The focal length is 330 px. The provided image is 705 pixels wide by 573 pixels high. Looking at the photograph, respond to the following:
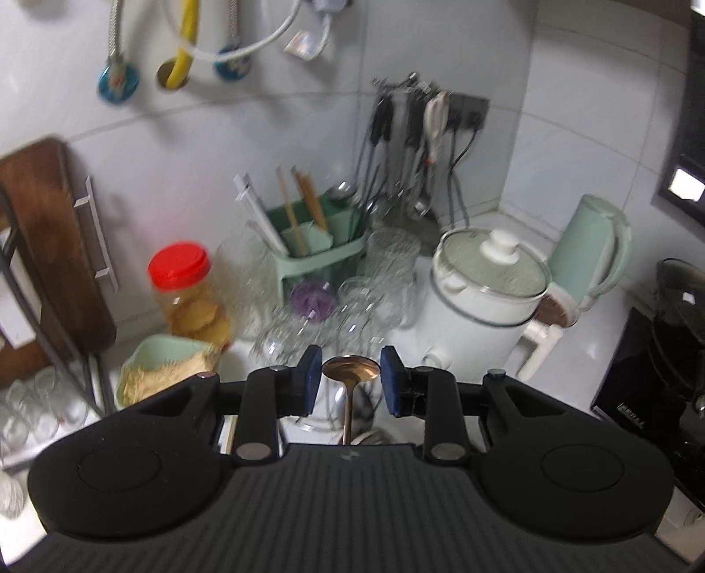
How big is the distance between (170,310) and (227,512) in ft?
1.380

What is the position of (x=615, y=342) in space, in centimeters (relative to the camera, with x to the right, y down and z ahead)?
(59.4, 14.7, 56.0)

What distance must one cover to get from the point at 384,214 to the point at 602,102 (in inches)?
28.90

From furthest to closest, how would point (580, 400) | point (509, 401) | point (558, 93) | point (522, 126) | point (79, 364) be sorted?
point (522, 126) → point (558, 93) → point (580, 400) → point (79, 364) → point (509, 401)

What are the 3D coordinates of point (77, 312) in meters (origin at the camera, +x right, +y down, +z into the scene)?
(-0.353, 0.045, 0.315)

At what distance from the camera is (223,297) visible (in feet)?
1.528

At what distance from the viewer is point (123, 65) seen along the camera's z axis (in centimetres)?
25.6

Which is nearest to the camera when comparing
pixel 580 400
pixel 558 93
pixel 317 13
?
pixel 317 13

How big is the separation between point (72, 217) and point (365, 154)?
18.76 inches

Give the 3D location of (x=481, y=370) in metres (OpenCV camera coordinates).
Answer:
(0.197, 0.143, 0.465)

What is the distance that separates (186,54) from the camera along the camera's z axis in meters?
0.285

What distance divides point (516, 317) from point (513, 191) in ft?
2.439

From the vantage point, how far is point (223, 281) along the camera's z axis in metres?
0.447

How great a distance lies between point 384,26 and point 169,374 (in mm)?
634

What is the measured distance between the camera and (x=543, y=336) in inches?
16.11

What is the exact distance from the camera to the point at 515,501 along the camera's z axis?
0.139ft

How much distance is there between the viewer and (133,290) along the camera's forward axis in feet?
1.439

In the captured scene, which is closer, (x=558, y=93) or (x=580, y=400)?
(x=580, y=400)

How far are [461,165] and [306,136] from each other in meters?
0.464

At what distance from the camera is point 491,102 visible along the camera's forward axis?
2.410 feet

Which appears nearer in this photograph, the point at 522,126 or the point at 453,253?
the point at 453,253

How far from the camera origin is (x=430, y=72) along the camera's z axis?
568mm

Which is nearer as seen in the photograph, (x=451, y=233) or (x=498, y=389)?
(x=498, y=389)
